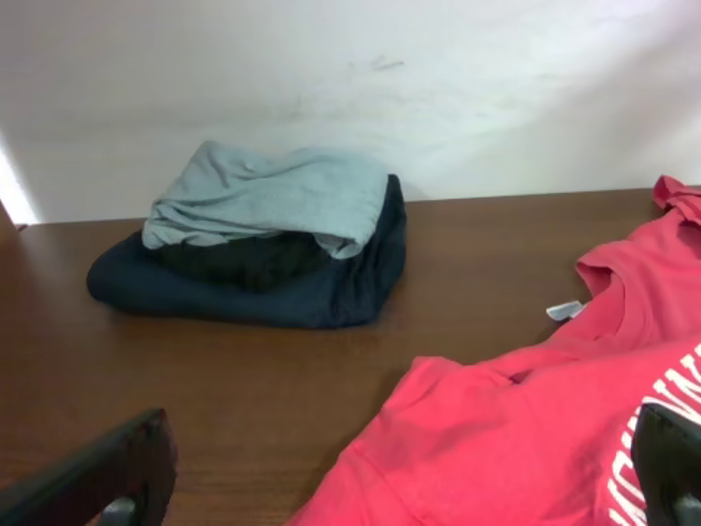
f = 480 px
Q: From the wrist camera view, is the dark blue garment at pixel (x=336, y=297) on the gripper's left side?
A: yep
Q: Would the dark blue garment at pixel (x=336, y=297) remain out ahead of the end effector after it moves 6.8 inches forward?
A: yep
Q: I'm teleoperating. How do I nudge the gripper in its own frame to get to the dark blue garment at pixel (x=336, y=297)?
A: 2.3 inches left, 5.0 inches down, 10.8 inches forward
